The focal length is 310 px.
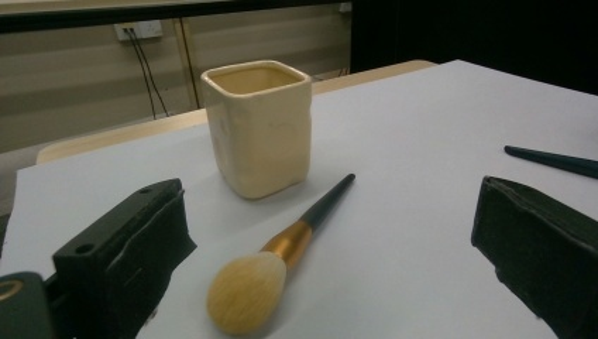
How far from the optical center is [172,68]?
137.4 centimetres

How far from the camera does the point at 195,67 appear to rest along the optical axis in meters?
1.45

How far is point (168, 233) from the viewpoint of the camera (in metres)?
0.08

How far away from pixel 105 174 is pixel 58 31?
3.597ft

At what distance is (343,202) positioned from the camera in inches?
11.72

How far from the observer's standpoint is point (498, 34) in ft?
3.41

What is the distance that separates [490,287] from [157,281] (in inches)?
9.22

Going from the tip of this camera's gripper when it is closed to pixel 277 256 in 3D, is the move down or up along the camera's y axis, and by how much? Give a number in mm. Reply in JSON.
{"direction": "down", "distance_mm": 53}

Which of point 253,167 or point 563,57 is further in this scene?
point 563,57

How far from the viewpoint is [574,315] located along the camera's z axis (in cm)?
6.2

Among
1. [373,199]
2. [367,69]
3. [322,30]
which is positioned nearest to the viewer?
[373,199]

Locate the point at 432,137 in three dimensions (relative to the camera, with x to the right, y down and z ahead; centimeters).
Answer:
(17.4, -4.2, 40.1)

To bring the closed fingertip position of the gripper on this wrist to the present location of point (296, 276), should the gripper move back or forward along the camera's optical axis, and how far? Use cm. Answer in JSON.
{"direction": "forward", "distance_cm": 11.6}

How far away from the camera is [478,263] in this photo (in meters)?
0.24

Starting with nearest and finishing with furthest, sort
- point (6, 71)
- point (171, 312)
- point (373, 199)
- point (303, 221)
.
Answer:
1. point (171, 312)
2. point (303, 221)
3. point (373, 199)
4. point (6, 71)

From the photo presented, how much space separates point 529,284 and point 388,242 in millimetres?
189

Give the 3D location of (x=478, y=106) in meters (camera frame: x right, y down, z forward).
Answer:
(0.285, -0.100, 0.484)

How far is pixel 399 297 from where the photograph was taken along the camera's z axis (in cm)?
21.5

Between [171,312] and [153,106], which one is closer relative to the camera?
[171,312]

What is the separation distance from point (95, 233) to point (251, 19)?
1637 millimetres

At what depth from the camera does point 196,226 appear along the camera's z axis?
27.2cm

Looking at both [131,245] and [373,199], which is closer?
[131,245]

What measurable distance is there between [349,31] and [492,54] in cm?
102.1

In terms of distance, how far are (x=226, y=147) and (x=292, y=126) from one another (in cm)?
6.2

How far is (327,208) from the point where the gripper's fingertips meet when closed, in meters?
0.17

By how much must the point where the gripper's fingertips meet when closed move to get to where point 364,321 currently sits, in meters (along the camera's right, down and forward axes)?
(0.033, 0.092, 0.087)

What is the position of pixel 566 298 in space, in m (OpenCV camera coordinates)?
(0.055, 0.027, 0.063)
